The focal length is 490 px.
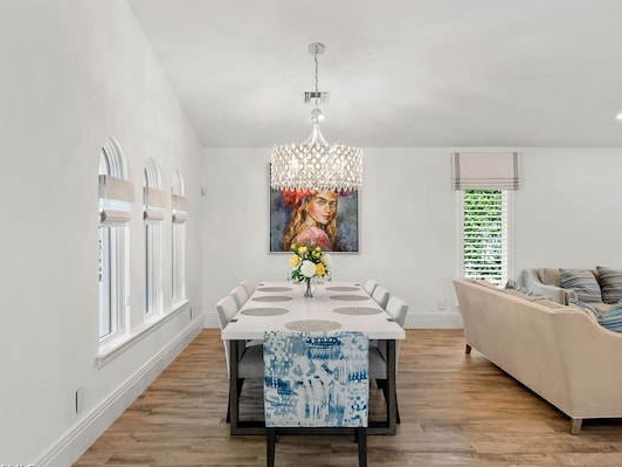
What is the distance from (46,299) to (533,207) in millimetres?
5934

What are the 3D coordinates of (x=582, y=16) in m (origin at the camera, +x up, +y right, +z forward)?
(1.79, 2.25, 3.97)

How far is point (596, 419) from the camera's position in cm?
338

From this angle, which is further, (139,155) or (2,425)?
(139,155)

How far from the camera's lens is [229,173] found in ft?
22.0

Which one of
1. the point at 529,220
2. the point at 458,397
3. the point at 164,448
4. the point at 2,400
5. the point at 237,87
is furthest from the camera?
the point at 529,220

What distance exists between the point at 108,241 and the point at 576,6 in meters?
4.12

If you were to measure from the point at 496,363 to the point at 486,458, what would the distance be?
1.66 meters

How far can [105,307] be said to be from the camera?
12.3 ft

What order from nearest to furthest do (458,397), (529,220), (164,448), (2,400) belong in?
(2,400) < (164,448) < (458,397) < (529,220)

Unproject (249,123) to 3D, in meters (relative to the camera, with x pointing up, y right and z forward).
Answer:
(1.33, -0.74, 5.98)

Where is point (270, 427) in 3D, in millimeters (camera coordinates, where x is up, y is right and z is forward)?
(-1004, -207, 2540)

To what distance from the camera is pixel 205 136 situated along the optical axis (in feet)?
20.8

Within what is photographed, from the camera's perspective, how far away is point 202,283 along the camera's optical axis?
22.0 feet

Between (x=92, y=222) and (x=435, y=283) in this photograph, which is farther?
(x=435, y=283)

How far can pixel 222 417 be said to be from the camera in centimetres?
350

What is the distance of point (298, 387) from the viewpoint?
250cm

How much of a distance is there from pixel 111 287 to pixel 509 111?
181 inches

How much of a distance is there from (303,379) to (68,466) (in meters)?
1.46

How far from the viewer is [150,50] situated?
4422mm

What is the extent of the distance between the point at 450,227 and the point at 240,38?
12.3 ft

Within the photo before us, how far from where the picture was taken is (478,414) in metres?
3.51

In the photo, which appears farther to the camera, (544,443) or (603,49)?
(603,49)
